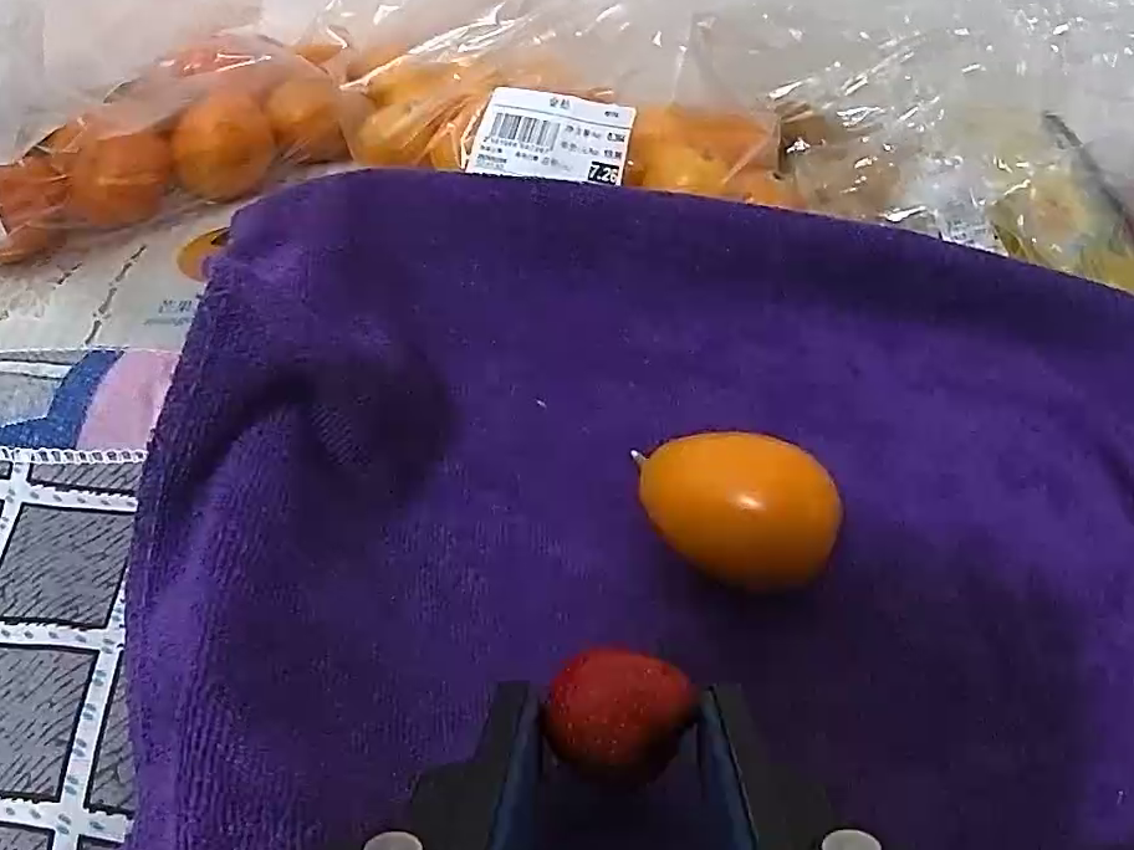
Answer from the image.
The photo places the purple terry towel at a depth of 23.3 cm.
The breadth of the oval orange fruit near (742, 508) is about 4.1 cm.
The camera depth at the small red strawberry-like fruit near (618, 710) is 11.2 cm.
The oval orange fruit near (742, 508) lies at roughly 15.0 cm from the camera.
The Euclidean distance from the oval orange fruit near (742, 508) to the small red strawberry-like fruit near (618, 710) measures 5.4 cm.
